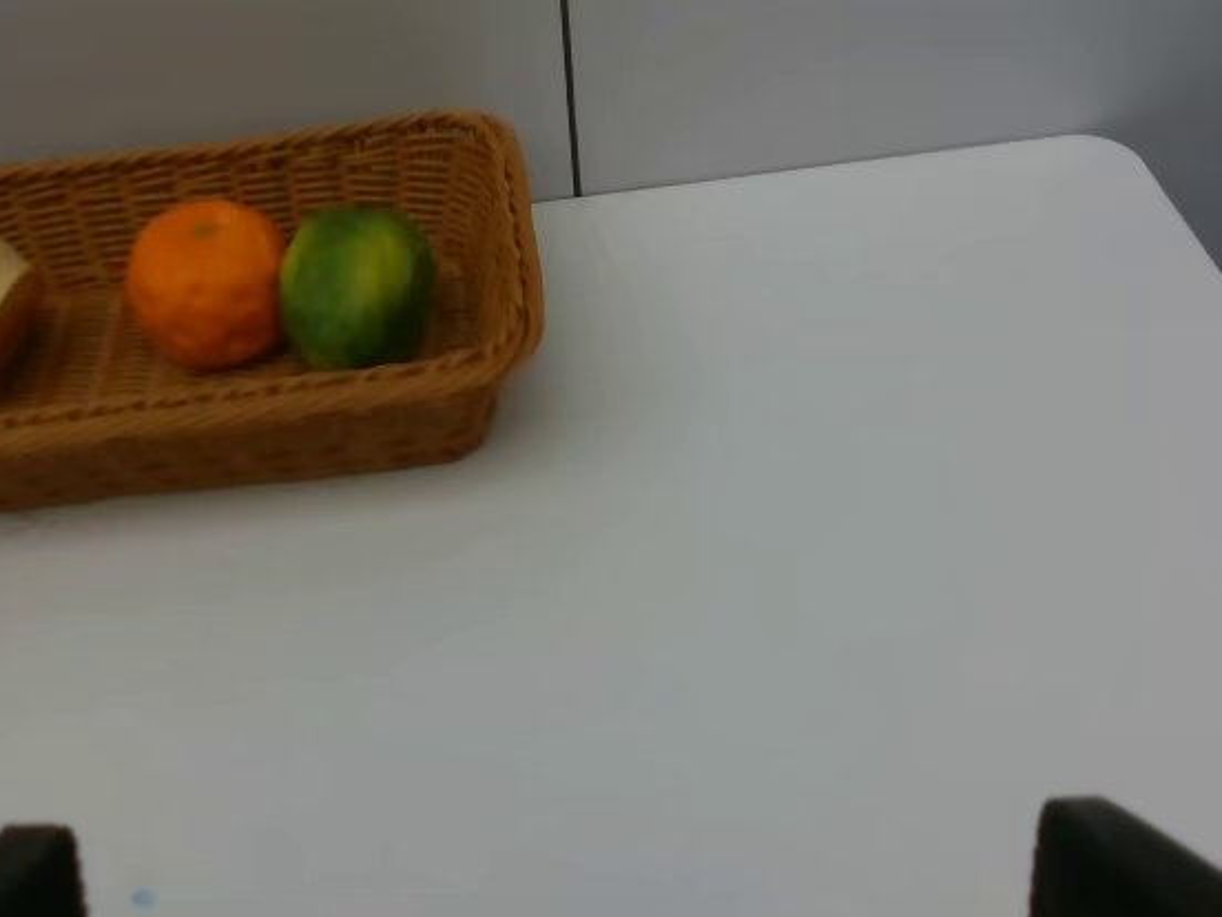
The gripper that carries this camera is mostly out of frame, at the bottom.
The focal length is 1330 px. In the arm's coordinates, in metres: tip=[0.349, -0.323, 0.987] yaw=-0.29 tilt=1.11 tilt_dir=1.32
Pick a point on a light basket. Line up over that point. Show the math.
Light basket: at (184, 435)
Going straight down, the gripper lands: below the image
Offset right in the image: about -0.148 m
Offset up in the image: about 0.316 m
Image right, in the arm's axes = (cos(yaw), sin(yaw)) = (cos(-0.29), sin(-0.29)) = (0.958, -0.286)
Image up, in the arm's axes = (-sin(yaw), cos(yaw)) = (0.286, 0.958)
Move = offset right * image right + offset up * image up = -0.148 * (0.958, -0.286) + 0.316 * (0.286, 0.958) = (-0.051, 0.345) m
Target = tip + move = (0.349, -0.323) + (-0.051, 0.345) = (0.298, 0.022) m
Distance to move = sqrt((-0.051)^2 + 0.345^2) = 0.349 m
Lined up to begin with (within 0.02 m)? 0.349 >= 0.02, so no
